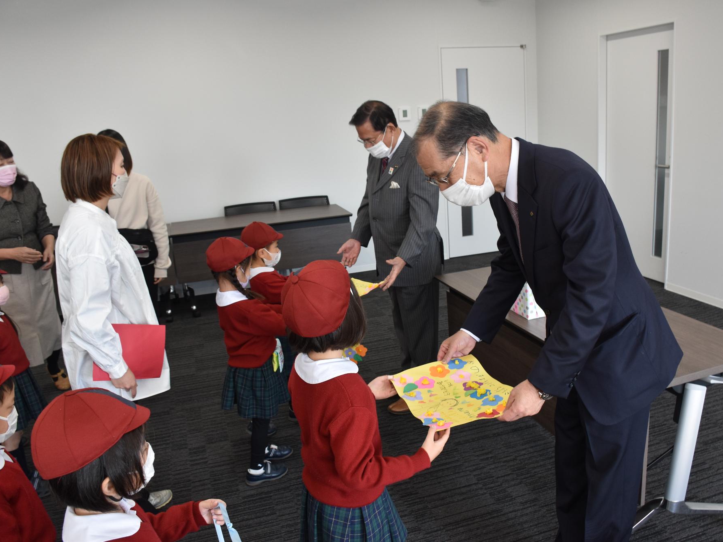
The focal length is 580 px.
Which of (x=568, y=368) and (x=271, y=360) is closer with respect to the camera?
(x=568, y=368)

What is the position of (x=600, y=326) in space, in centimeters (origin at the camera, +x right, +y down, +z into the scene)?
(59, 14, 141)

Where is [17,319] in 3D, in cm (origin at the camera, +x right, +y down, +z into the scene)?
(-209, 30, 358)

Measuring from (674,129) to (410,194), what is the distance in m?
3.04

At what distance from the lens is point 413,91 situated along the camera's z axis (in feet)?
20.0

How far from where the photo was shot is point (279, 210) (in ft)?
19.3

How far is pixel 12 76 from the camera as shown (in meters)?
5.24

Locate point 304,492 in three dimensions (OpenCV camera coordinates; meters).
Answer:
(-0.17, 0.66, 1.72)

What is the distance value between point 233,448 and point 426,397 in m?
1.76

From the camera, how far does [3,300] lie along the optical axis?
2613 millimetres

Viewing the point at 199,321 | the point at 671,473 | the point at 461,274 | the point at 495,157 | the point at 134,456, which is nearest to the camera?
the point at 134,456

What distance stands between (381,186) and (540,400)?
1.71 m

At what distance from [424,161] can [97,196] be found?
123 cm

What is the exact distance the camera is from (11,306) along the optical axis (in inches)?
140

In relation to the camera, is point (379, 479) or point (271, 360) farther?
point (271, 360)

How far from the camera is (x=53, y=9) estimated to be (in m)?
5.21

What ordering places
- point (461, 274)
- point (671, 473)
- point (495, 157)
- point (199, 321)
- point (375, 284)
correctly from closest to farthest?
point (495, 157), point (671, 473), point (375, 284), point (461, 274), point (199, 321)

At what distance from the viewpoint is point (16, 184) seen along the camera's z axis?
341cm

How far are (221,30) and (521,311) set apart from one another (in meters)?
4.41

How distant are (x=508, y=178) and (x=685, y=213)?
3883 mm

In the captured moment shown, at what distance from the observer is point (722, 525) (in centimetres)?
219

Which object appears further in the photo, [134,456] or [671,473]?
[671,473]

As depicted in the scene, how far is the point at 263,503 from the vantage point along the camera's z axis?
2609 millimetres
